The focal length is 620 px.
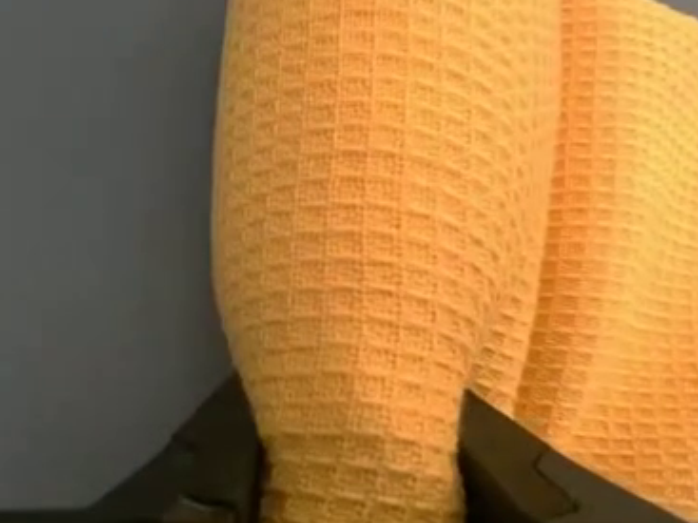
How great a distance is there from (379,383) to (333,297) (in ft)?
0.04

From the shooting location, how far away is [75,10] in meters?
0.11

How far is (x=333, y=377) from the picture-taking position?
0.07 meters

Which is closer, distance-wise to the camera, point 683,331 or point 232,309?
point 232,309

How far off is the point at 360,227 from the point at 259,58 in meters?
0.03

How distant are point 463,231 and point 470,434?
0.03 metres

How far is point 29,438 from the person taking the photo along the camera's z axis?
0.09 metres

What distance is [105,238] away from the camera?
0.324 feet

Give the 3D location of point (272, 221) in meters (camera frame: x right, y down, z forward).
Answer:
(-0.010, -0.005, 0.080)

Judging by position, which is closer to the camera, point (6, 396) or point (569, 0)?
point (6, 396)

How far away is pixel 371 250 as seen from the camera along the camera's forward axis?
7.7 centimetres

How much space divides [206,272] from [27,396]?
34 mm

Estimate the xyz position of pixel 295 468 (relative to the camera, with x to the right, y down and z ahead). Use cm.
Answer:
(-0.6, 2.5, 7.2)

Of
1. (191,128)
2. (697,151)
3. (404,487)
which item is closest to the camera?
(404,487)

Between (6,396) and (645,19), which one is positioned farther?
(645,19)

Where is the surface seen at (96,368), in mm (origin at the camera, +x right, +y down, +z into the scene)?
(-40, 17, 93)

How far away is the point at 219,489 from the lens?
60 millimetres

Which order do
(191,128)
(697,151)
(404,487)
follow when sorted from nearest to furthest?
(404,487) < (191,128) < (697,151)

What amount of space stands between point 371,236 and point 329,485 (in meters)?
0.03

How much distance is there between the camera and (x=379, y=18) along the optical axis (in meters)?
0.08

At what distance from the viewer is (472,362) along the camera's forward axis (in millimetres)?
84

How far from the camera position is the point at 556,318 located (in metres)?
0.12

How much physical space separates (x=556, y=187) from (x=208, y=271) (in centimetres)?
6.9
